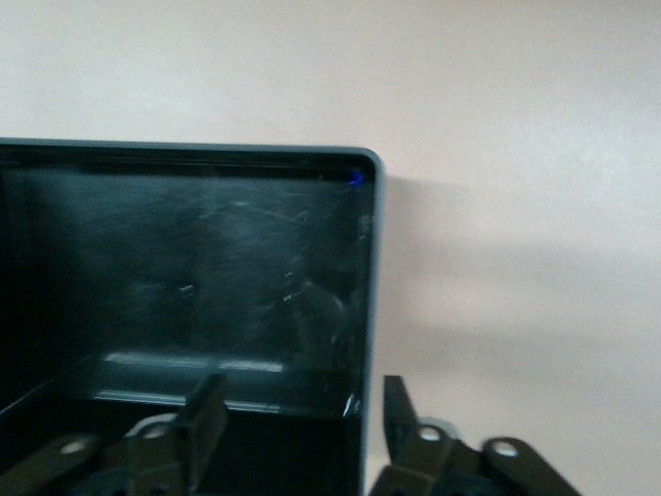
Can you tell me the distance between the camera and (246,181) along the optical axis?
0.313m

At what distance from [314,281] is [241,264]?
0.201ft

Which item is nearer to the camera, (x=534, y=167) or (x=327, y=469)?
(x=327, y=469)

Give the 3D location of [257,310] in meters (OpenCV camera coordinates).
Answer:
(-0.062, 0.050, 0.329)

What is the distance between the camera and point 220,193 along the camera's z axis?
316 mm

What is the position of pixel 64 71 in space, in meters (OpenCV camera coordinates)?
(-0.218, -0.145, 0.322)

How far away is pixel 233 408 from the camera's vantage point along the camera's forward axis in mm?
332

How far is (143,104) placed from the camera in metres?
0.322

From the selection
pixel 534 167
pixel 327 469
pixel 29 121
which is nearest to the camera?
pixel 327 469

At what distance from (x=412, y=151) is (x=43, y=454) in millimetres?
283

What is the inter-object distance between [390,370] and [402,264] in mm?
92

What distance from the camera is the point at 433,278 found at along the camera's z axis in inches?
12.82

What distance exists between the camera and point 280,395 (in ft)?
1.102

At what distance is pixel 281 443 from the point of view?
30.2 cm

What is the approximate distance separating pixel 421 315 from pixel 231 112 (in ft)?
0.740

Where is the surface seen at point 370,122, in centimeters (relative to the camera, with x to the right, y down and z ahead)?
(2.9, -9.9, 31.2)

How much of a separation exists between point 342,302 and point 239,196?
0.384 feet

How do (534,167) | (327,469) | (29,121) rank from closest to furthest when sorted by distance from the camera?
(327,469) → (534,167) → (29,121)

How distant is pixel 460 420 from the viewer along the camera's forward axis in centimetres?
33.9

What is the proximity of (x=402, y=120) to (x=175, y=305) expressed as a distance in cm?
23.9

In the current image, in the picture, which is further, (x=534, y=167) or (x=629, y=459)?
(x=629, y=459)

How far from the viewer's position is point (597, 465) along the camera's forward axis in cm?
33.6
